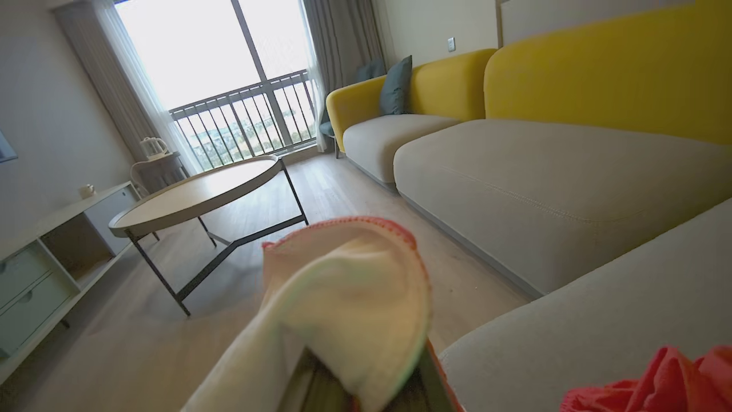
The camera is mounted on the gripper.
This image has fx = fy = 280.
Measured from the camera, the round coffee table located at (200,195) is 3.7 ft away.
Measured in 3D, the distance from point (272,64) to the round coffee table located at (200,195) is 8.7 ft.
The distance from the camera to point (164,125) minus the distance to point (566,210) comes out to 7.7 ft.
In this image, the depth of point (586,222) is roughly 1.7 ft.
Point (272,64) lies at roughly 10.6 ft from the camera.
In camera coordinates, point (625,87) has a depth of 2.8 ft.
The camera is separated from point (60,38) by 7.8 ft.
